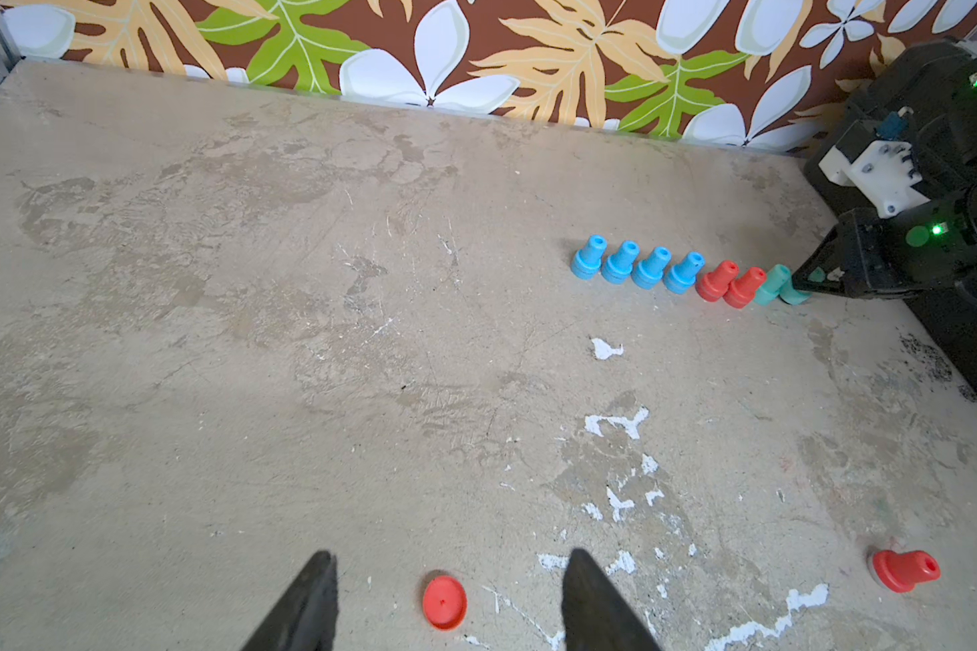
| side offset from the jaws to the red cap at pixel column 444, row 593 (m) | 0.006 left |
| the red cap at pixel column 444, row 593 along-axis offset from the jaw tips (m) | 0.110 |
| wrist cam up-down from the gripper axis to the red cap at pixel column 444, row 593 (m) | 0.171 down |
